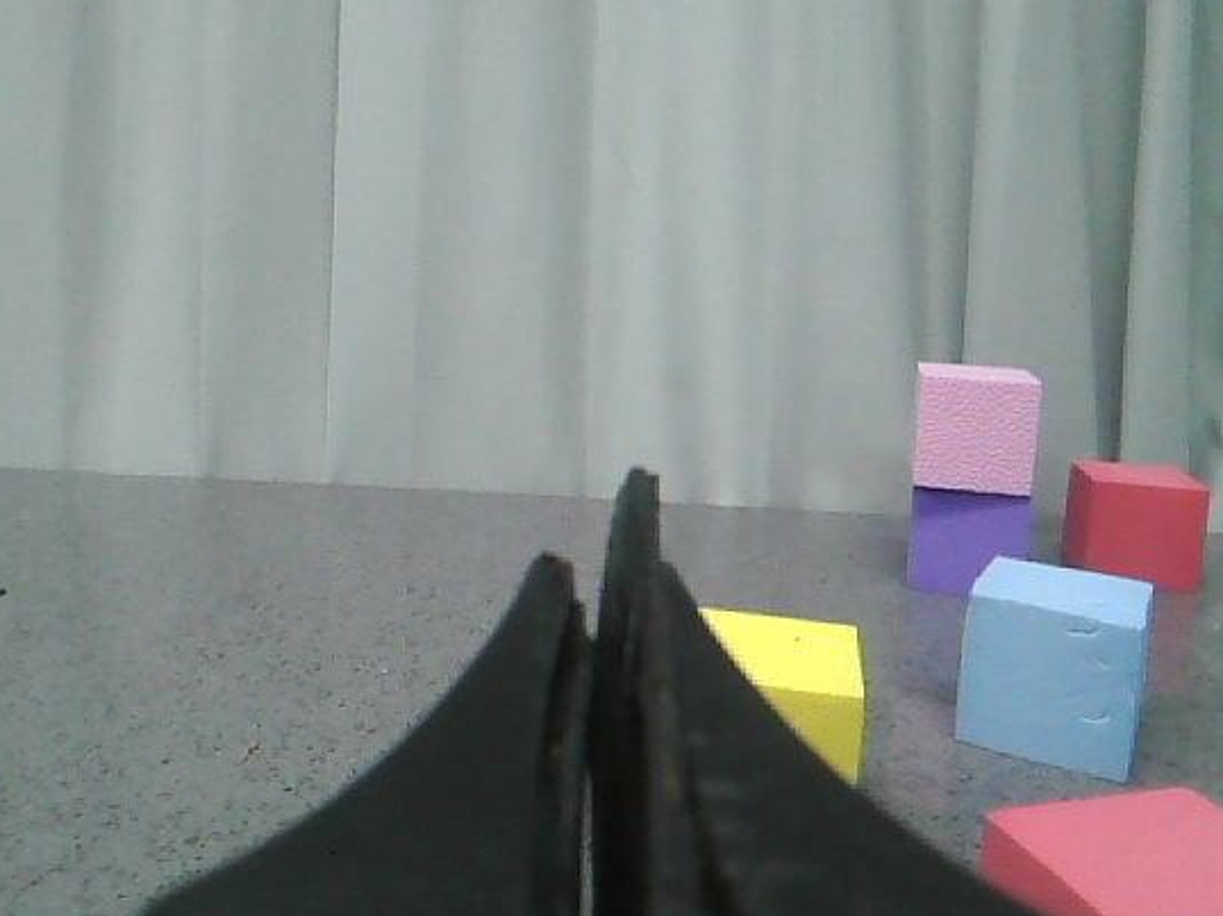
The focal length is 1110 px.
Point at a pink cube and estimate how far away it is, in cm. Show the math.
Pixel: (978, 414)
Edge pixels: (971, 489), (981, 366)
Size in the image = √((981 − 971)² + (489 − 366)²) = 123 px
True size ≈ 6.5 cm
Distance = focal length × true size ÷ size in the image = 1110 × 6.5 ÷ 123 = 58.7 cm
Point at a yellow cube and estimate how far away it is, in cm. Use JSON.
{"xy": [801, 662], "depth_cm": 34.1}
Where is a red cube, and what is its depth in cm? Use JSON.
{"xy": [1135, 514], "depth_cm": 63.4}
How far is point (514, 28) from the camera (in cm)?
75.5
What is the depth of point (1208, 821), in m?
0.262
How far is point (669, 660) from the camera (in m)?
0.094
